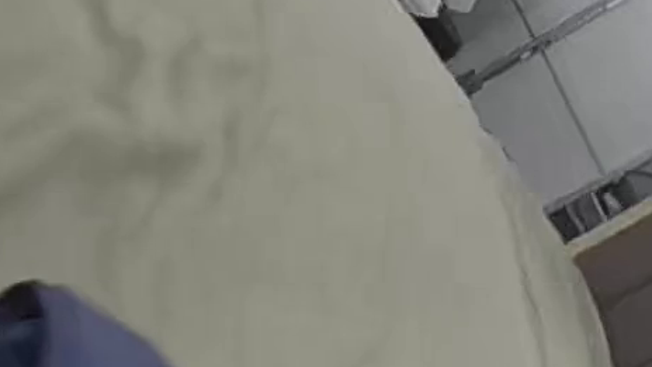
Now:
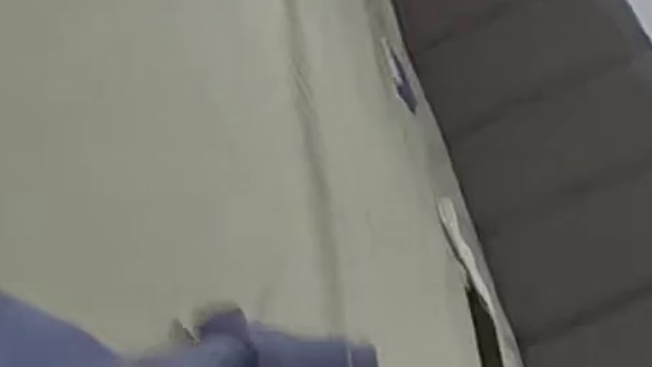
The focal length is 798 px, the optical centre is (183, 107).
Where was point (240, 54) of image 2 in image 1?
out of view
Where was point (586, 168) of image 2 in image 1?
out of view
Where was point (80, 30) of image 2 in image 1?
out of view
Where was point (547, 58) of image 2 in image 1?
out of view
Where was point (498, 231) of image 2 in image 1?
out of view
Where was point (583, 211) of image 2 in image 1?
out of view
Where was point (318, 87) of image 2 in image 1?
out of view
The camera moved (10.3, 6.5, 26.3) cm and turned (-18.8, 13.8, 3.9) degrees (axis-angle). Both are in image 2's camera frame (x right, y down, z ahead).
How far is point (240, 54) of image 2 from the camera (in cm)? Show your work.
In image 1: out of view, so can't triangulate
Depth ≈ 43.3 cm
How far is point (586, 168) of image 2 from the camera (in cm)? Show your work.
In image 1: out of view, so can't triangulate
Depth ≈ 97.6 cm
